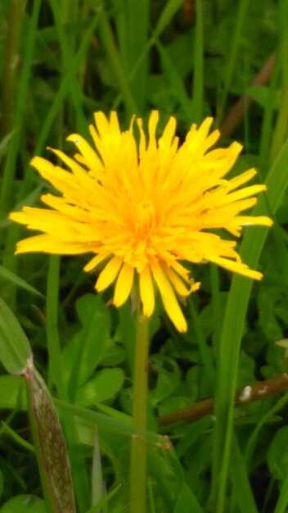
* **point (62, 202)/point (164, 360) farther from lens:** Point (164, 360).
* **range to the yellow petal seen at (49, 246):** 19.3 cm.
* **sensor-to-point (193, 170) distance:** 20.5 cm.
